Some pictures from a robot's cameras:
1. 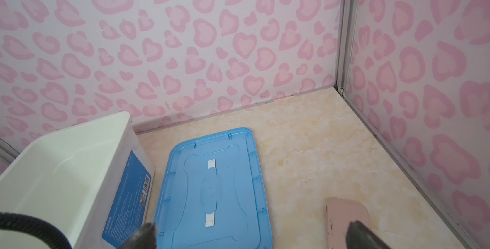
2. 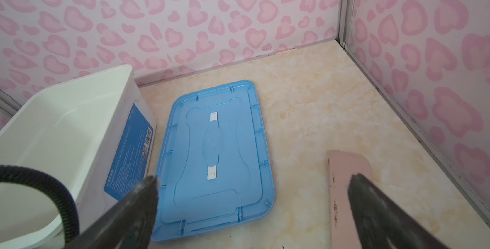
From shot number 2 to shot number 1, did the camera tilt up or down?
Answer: up
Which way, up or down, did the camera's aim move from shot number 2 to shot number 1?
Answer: up
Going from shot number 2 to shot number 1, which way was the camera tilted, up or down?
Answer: up
